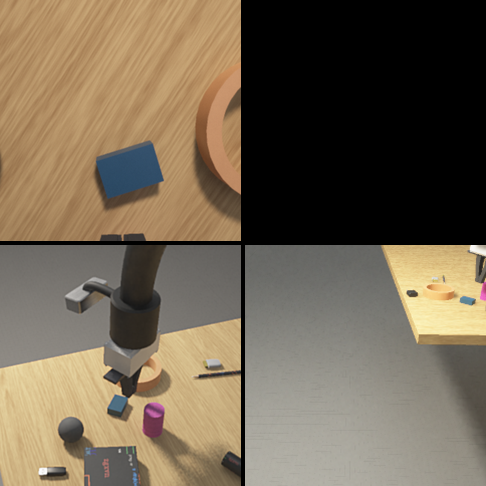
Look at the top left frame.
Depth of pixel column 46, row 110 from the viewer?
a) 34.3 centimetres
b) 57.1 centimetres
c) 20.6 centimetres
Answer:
c
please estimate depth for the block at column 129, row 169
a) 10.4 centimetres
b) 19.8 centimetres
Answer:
b
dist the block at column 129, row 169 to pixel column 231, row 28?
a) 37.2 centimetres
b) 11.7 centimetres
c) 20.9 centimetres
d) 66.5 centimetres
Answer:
b
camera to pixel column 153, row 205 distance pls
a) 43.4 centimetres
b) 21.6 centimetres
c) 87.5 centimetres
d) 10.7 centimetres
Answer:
b
